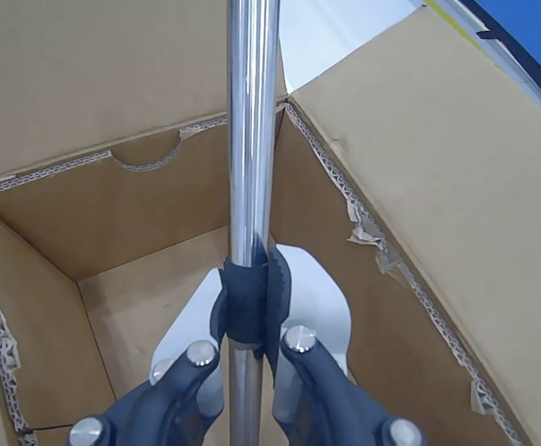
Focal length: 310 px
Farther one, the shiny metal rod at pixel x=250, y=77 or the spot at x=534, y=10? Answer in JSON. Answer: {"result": "spot at x=534, y=10"}
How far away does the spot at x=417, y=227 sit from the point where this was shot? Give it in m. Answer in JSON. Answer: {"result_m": 0.192}
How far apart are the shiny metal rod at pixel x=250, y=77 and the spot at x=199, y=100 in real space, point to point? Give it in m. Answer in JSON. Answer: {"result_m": 0.140}
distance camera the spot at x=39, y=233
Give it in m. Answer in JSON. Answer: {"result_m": 0.225}
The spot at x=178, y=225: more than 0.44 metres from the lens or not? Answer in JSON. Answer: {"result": false}
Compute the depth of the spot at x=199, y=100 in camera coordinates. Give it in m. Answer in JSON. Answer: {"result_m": 0.218}
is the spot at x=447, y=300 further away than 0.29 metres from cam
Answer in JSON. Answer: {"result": false}
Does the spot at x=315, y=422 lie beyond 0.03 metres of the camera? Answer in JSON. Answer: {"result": true}
